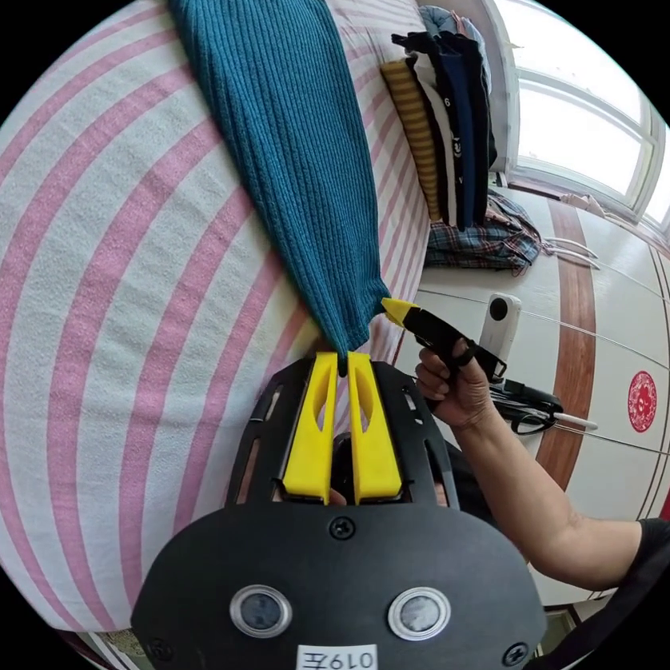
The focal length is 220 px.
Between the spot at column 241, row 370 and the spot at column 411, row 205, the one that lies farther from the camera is the spot at column 411, row 205.
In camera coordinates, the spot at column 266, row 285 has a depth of 0.12 meters.
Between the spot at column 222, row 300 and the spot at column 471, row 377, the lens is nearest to the spot at column 222, row 300.
